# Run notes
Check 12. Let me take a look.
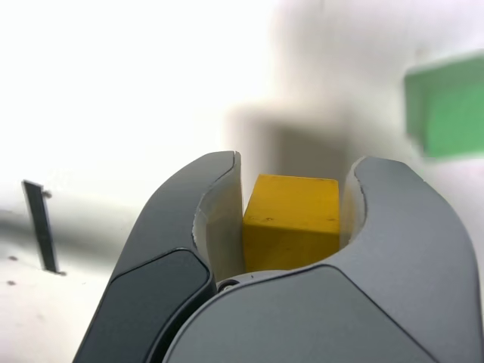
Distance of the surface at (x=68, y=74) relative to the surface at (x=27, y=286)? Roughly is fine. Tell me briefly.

My estimate is 341 mm.

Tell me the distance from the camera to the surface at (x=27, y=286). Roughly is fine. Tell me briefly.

Approximately 405 mm.

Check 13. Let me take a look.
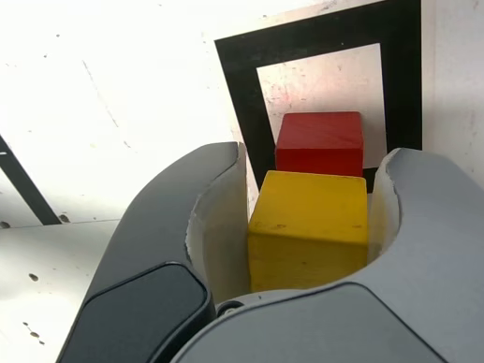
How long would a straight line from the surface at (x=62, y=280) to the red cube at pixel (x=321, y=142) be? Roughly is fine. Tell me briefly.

Roughly 290 mm.

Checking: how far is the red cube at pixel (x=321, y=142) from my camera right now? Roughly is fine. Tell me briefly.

171 mm, roughly.

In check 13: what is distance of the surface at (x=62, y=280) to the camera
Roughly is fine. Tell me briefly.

About 343 mm from the camera.

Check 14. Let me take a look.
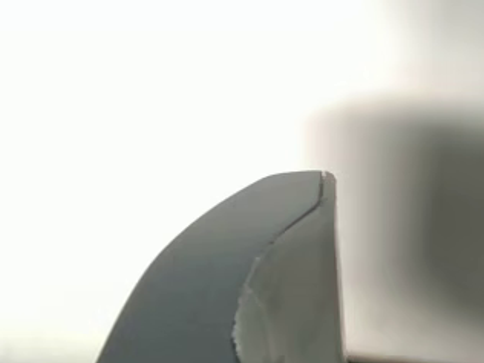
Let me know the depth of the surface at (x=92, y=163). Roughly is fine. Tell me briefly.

The camera is 255 mm from the surface at (x=92, y=163).

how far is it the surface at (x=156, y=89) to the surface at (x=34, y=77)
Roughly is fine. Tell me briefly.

Looks like 48 mm.

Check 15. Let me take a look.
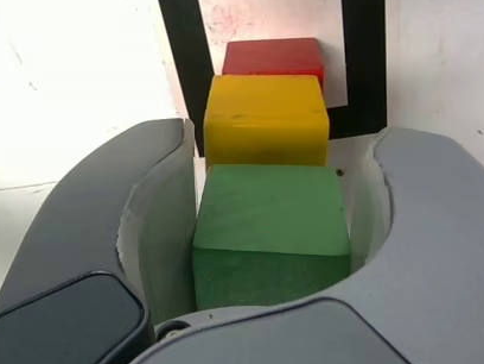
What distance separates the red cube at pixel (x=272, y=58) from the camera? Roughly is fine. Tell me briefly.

The red cube at pixel (x=272, y=58) sits about 196 mm away.

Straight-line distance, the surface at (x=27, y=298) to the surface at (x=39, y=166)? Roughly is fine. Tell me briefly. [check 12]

I'd say 271 mm.

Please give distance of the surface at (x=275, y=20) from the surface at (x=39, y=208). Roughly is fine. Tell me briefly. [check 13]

233 mm

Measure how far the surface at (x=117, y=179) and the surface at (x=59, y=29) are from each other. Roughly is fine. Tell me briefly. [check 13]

Approximately 100 mm.

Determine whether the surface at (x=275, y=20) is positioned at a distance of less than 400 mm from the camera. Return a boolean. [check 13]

true

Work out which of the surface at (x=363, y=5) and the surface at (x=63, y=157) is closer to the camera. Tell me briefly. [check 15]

Should be the surface at (x=363, y=5).

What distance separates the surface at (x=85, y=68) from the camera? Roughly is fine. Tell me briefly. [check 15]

The camera is 223 mm from the surface at (x=85, y=68).

